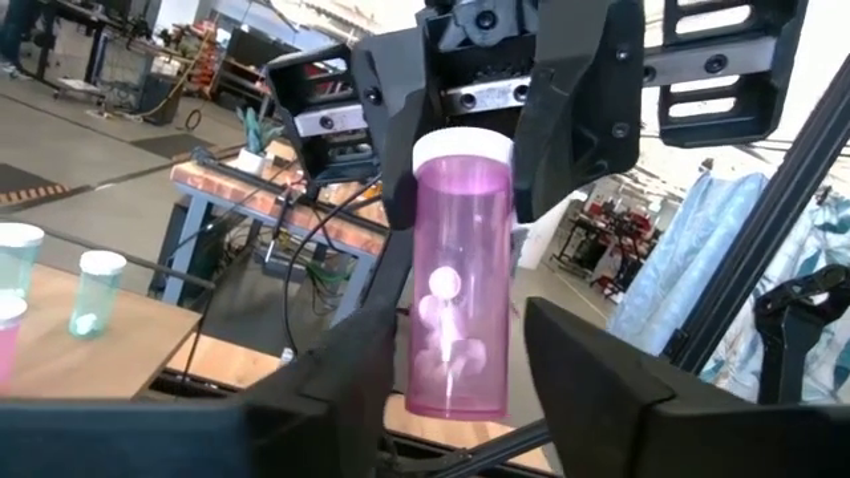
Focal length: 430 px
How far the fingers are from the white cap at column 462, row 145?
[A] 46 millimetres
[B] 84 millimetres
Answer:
[A] 46 millimetres
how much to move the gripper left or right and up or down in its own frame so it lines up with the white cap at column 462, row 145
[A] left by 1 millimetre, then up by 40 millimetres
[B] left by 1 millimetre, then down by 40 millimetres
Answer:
[A] left by 1 millimetre, then up by 40 millimetres
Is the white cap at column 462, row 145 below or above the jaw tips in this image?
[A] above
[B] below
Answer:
[A] above
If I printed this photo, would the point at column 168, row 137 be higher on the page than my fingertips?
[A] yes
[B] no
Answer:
[A] yes
